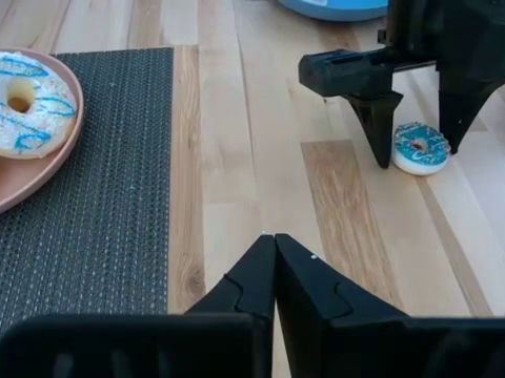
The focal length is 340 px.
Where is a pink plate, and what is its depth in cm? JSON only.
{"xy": [7, 180], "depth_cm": 27.1}
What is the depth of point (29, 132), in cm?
25.4
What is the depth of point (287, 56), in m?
0.365
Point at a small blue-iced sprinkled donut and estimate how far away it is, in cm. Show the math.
Position in the image: (422, 145)
Edges: (395, 147), (448, 151)
Apparent span = √((448 − 395)² + (151 − 147)²) = 53 px
Actual span ≈ 4.3 cm
Depth = focal length × actual span ÷ apparent span = 340 × 4.3 ÷ 53 = 27.6 cm
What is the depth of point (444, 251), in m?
0.251
